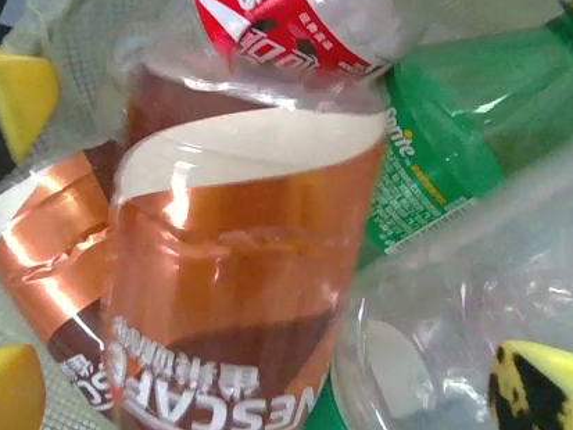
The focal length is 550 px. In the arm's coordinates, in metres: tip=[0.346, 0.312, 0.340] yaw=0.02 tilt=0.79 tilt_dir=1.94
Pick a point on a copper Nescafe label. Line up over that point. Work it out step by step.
Copper Nescafe label: at (235, 304)
Where the gripper would land: (305, 361)
Offset right in the image ~ -0.012 m
Offset up in the image ~ 0.012 m
Image right, in the arm's axes = (cos(yaw), sin(yaw)) = (cos(0.02), sin(0.02)) = (1.000, 0.020)
Image up, in the arm's axes = (-sin(yaw), cos(yaw)) = (-0.020, 1.000)
Move = offset right * image right + offset up * image up = -0.012 * (1.000, 0.020) + 0.012 * (-0.020, 1.000) = (-0.012, 0.012) m
New position = tip + move = (0.346, 0.312) + (-0.012, 0.012) = (0.334, 0.324) m
Distance to move = sqrt((-0.012)**2 + 0.012**2) = 0.017 m
Lined up to begin with (within 0.02 m)? 0.017 < 0.02, so yes
